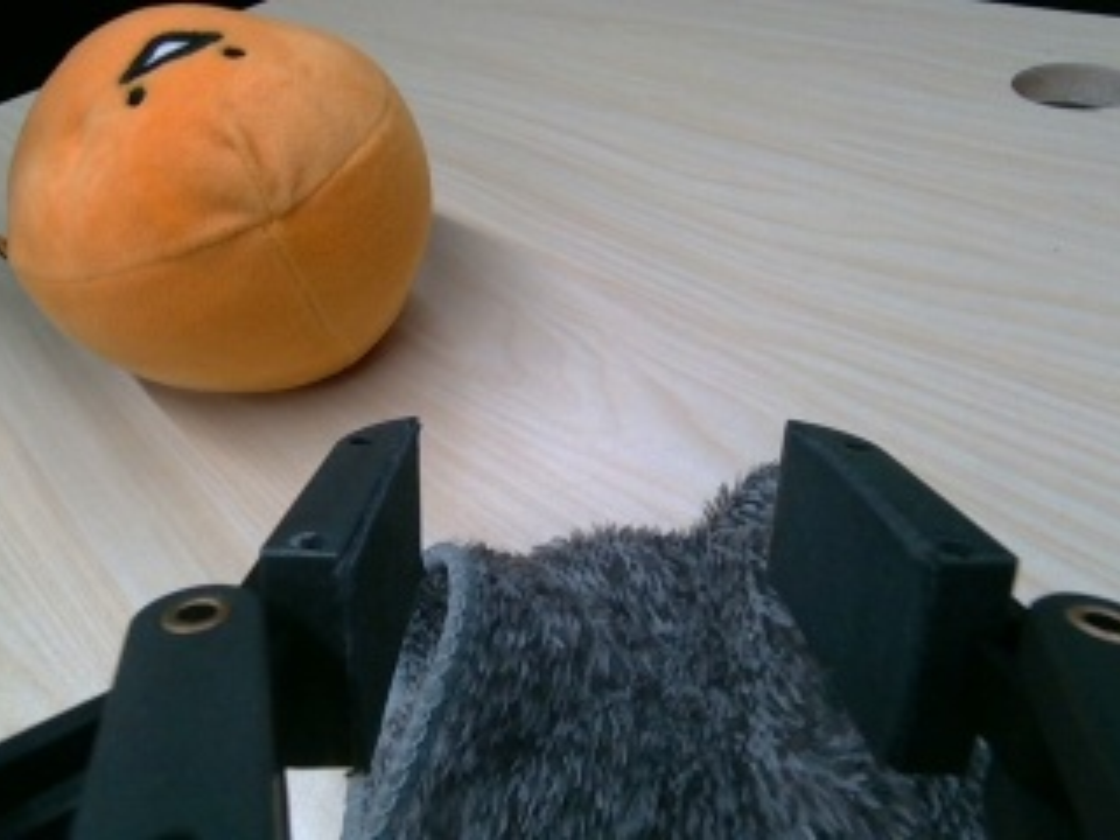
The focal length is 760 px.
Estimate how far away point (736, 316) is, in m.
0.252
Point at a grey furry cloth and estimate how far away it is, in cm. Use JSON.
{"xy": [600, 729], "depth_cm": 13.6}
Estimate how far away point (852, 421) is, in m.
0.213
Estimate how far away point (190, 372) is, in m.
0.220
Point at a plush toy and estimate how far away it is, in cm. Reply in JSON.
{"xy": [211, 239], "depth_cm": 19.2}
